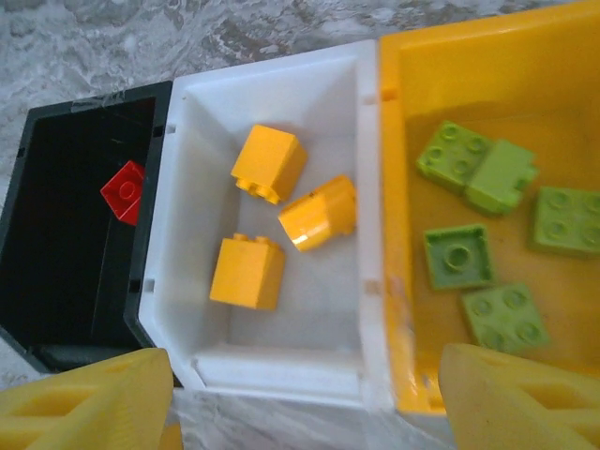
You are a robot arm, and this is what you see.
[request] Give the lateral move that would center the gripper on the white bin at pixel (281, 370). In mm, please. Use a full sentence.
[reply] The side offset from the fingertips to the white bin at pixel (281, 370) works out to 11 millimeters to the left.
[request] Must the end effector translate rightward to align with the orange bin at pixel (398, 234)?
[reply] Yep.
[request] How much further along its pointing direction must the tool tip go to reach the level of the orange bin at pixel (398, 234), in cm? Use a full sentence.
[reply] The gripper's remaining advance to be level with the orange bin at pixel (398, 234) is 6.7 centimeters.
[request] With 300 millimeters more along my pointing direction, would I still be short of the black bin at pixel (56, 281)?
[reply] Nope.
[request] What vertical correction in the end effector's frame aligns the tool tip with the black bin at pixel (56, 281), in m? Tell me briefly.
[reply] Move the gripper 0.075 meters down.
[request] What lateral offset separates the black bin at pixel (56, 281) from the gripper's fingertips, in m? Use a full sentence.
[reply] The arm's lateral step to align the jaws with the black bin at pixel (56, 281) is 0.175 meters to the left.
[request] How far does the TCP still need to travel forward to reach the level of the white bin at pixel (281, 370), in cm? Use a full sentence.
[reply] The approach-axis offset between the TCP and the white bin at pixel (281, 370) is 7.0 centimeters.
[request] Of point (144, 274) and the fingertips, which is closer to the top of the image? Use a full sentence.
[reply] Point (144, 274) is nearer the top of the image than the fingertips.
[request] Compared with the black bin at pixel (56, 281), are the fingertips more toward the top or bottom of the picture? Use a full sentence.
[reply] The fingertips are nearer the bottom of the picture than the black bin at pixel (56, 281).
